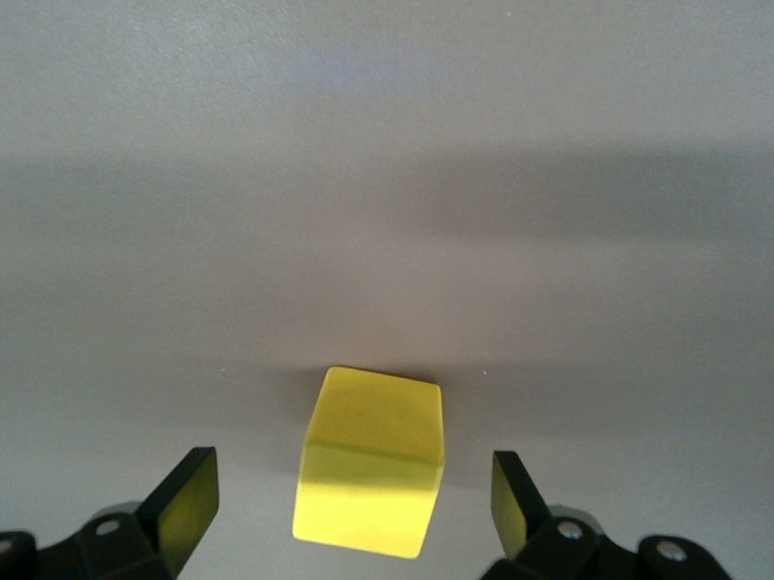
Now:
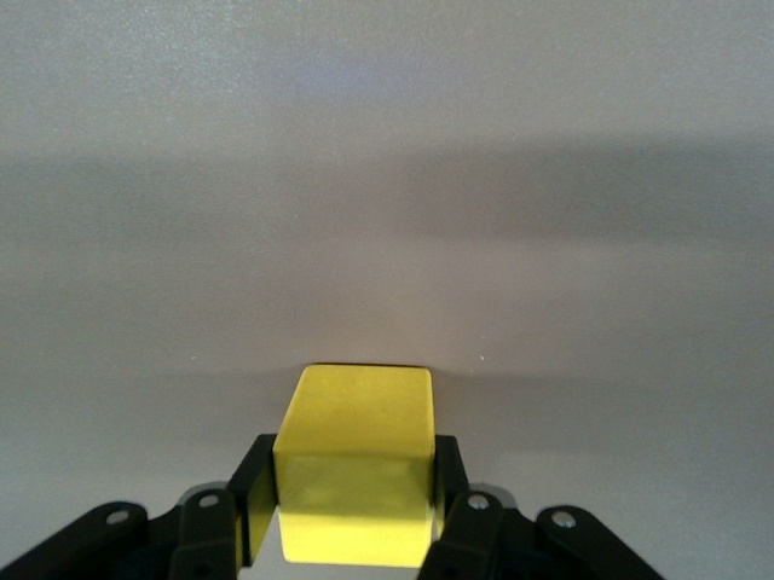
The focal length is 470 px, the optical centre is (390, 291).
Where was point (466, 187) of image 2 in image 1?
[475, 191]
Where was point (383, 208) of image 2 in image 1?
[396, 209]
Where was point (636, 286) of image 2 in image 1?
[637, 286]
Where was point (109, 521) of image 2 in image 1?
on the gripper
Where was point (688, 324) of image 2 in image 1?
[687, 323]
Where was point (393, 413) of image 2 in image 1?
[404, 406]
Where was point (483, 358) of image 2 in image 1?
[489, 353]
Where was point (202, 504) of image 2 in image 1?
on the gripper
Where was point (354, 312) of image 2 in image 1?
[366, 309]
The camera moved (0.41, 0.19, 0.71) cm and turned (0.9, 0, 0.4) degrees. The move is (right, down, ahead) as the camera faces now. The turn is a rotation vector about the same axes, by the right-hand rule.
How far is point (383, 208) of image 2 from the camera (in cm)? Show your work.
In image 1: (396, 209)
Lens distortion: small
Corrected for the turn = (396, 209) rotated by (-0.9, 0, -0.4) degrees = (395, 217)
Disparity in x = 395 - 383 = 12 px
Pixels from centre = 395 - 390 = 5 px
Depth = (focal length * move right - pixels from centre * move ahead) / disparity = (470 * 0.41 - 5 * 0.71) / 12 = (192.7 - 3.55) / 12 = 189.15 / 12 = 15.8 cm
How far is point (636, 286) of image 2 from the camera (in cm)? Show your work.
In image 1: (637, 286)
Lens distortion: small
Corrected for the turn = (637, 286) rotated by (-0.9, 0, -0.4) degrees = (637, 292)
Disparity in y = 292 - 286 = 6 px, too small to triangulate
Estimated depth: about 16.4 cm
